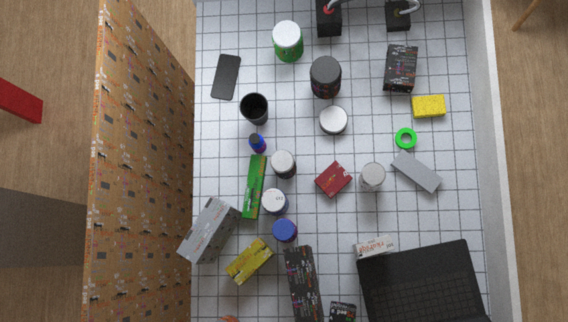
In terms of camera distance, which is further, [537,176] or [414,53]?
[537,176]

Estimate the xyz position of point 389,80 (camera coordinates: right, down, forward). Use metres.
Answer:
(0.299, -0.227, 1.420)

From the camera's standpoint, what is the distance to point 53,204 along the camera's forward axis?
2.10m

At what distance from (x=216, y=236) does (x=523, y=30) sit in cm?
196.3

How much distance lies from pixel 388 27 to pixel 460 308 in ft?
2.68

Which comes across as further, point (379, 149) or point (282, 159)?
point (379, 149)

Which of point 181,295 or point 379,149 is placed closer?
point 379,149

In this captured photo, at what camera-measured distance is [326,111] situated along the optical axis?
57.11 inches

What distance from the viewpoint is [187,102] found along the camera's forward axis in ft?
7.34

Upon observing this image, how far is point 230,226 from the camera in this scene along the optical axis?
4.483ft

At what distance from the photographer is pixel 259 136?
138.3cm

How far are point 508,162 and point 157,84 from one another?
5.287ft

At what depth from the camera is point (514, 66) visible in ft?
7.93

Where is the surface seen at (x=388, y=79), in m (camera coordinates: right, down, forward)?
(0.295, -0.231, 1.421)

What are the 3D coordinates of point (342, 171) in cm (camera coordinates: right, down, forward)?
(16.6, 2.9, 142.1)

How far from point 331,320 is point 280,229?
0.27 meters

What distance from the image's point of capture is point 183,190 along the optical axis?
2.14 meters

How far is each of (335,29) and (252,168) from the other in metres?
0.48

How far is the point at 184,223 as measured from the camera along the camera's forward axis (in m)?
2.14

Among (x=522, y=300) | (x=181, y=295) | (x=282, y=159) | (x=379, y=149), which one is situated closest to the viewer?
(x=282, y=159)

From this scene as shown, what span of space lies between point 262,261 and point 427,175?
515 mm

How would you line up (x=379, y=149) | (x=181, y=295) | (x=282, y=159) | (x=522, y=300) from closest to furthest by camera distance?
(x=282, y=159) < (x=379, y=149) < (x=181, y=295) < (x=522, y=300)

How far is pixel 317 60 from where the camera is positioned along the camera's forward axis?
1.38 metres
